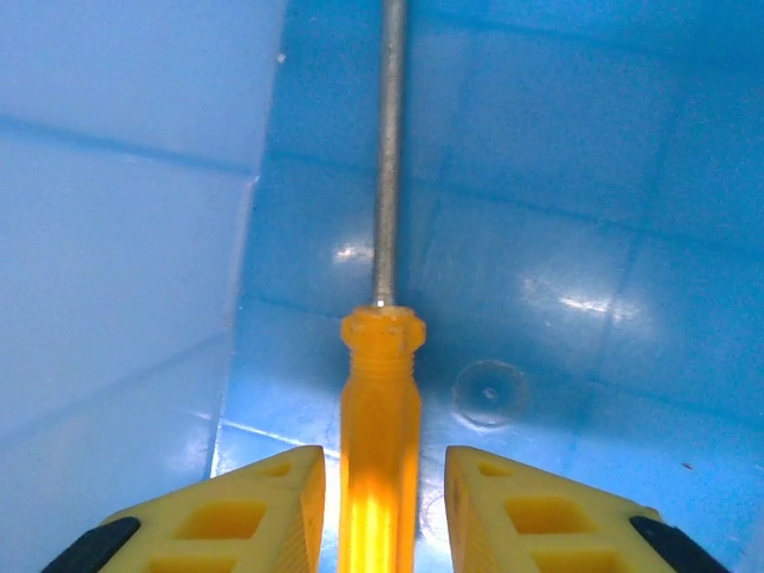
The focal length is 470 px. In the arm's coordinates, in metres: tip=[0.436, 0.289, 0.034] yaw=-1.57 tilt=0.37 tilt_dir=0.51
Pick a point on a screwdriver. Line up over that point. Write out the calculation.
Screwdriver: at (380, 418)
Going straight down, the gripper lands at: (385, 468)
Offset right in the image ≈ -0.001 m
Offset up in the image ≈ 0.010 m
Image right, in the arm's axes = (cos(yaw), sin(yaw)) = (cos(-1.57), sin(-1.57)) = (0.001, -1.000)
Image up, in the arm's axes = (-sin(yaw), cos(yaw)) = (1.000, 0.001)
Move = offset right × image right + offset up × image up = -0.001 × (0.001, -1.000) + 0.010 × (1.000, 0.001) = (0.010, 0.001) m
Goal = tip + move = (0.436, 0.289) + (0.010, 0.001) = (0.446, 0.290) m
Length of the move = √(0.010² + 0.001²) = 0.010 m
Lined up before moving (within 0.02 m)? 0.010 < 0.02, so yes
